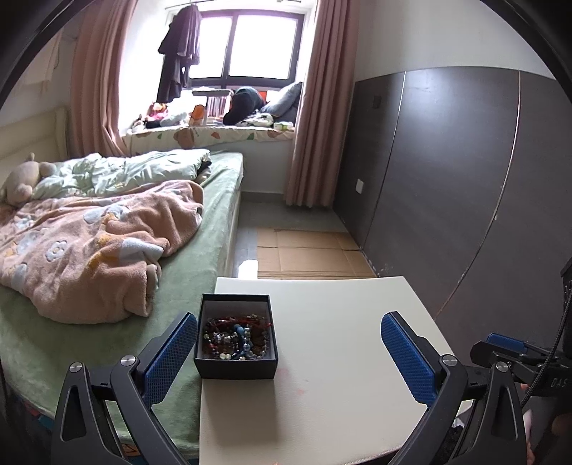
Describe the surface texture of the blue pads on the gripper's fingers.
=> A fine grid of small raised bumps
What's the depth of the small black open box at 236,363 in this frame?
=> About 23.3 cm
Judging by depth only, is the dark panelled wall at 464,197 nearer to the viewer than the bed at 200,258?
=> No
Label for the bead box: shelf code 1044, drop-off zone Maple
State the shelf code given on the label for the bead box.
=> 1044
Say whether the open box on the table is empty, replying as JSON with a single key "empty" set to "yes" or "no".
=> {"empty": "no"}
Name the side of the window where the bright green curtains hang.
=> The curtains are dusty pink, not bright green, and they hang on both sides of the window.
